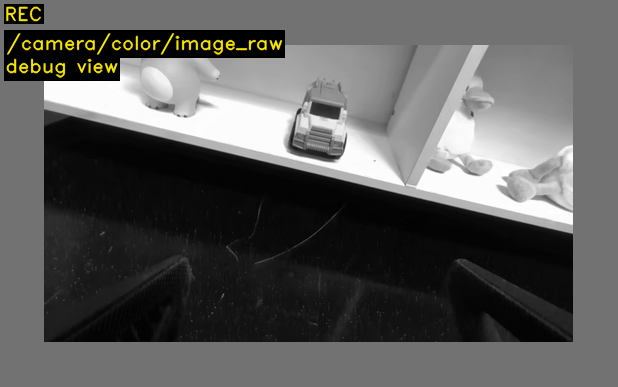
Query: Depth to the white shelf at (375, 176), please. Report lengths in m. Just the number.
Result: 0.306
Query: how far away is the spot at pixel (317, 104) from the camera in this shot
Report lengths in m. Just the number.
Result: 0.292
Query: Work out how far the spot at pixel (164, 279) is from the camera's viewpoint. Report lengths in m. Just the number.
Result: 0.084
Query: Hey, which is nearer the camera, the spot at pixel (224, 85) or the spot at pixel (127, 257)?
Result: spot at pixel (127, 257)
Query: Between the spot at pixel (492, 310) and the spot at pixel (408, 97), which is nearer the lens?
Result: spot at pixel (492, 310)
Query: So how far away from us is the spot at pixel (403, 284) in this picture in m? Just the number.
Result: 0.300
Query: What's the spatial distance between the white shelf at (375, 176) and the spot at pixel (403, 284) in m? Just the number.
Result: 0.126
